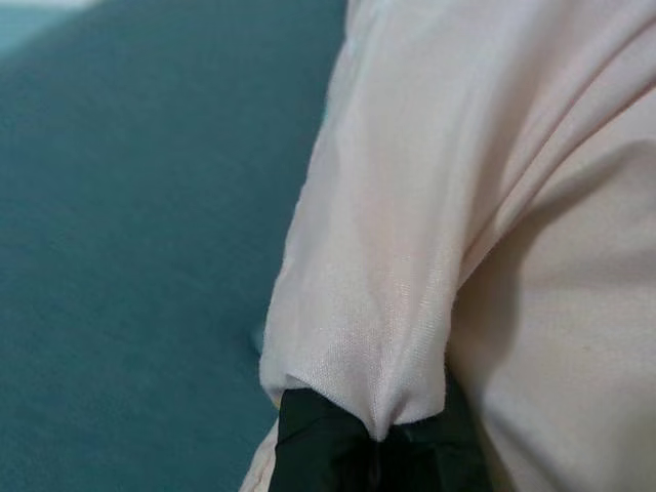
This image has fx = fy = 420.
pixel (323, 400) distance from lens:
0.07 m
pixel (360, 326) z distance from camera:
0.07 m
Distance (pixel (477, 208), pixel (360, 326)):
0.03 m
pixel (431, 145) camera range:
0.09 m
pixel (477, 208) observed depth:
0.08 m
